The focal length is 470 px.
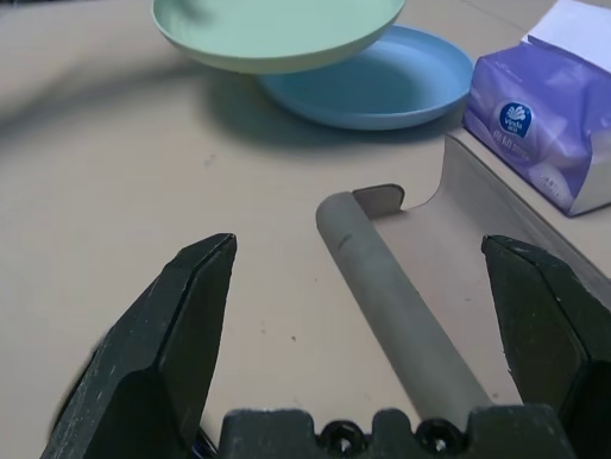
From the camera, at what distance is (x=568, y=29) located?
31.4 cm

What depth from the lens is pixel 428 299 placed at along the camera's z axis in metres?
0.24

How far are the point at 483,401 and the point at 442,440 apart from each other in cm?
12.6

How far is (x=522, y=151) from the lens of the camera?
11.85 inches

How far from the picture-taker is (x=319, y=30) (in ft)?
1.12

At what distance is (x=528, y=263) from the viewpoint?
100mm

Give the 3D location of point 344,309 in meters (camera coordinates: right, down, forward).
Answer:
(0.019, 0.040, 0.234)

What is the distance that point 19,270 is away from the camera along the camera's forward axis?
0.814 ft

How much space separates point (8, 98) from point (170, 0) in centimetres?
16.1

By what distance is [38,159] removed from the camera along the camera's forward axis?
320 millimetres

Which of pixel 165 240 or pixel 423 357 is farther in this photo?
pixel 165 240

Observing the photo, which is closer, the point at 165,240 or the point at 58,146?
the point at 165,240

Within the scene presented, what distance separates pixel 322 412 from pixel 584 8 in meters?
0.32

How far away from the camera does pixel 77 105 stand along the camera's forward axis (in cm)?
37.5

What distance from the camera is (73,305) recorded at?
23.3cm

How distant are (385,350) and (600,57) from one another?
0.769 ft

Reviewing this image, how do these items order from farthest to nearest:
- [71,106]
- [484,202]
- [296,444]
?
1. [71,106]
2. [484,202]
3. [296,444]

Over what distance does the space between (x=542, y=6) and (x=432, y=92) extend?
1.089ft

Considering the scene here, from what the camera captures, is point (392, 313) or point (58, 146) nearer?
point (392, 313)

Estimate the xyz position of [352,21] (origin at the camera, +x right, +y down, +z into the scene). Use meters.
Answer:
(0.035, -0.154, 0.340)

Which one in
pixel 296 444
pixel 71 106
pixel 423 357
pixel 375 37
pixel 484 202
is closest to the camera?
pixel 296 444

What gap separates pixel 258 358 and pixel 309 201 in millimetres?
113

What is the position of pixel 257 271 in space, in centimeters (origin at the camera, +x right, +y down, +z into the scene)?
(-2.5, 2.2, 25.1)
